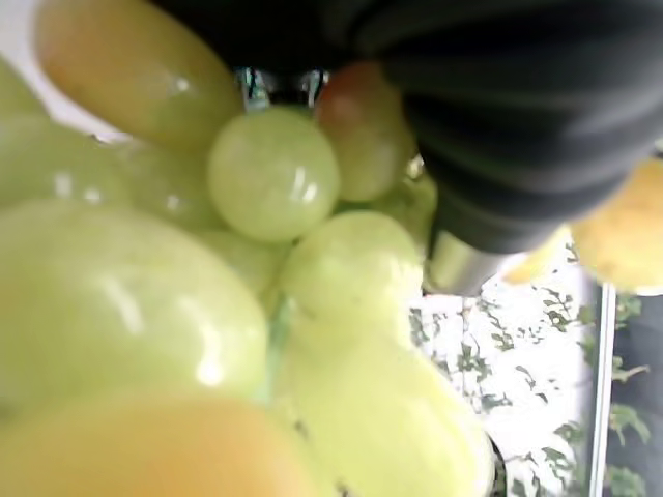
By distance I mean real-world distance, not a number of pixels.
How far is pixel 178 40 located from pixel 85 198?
3.4 centimetres

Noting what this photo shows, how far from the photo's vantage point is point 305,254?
73 mm

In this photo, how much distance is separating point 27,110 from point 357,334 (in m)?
0.09

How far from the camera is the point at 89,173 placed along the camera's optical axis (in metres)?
0.06

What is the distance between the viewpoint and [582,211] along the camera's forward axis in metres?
0.06

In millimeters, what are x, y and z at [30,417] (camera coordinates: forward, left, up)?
(49, 46, -23)

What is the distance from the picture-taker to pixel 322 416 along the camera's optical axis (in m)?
0.07

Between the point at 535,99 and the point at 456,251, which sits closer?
the point at 535,99

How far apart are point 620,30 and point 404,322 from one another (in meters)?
0.06

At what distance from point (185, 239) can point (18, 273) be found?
2.4 centimetres

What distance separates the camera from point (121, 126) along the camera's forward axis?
0.220 ft

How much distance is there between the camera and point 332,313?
0.07 m

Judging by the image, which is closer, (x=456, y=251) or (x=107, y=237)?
(x=107, y=237)

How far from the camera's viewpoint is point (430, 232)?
87 millimetres

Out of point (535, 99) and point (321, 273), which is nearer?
point (535, 99)

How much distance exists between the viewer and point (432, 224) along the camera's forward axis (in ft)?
0.28

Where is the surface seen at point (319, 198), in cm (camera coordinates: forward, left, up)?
(6.9, 0.4, 1.4)
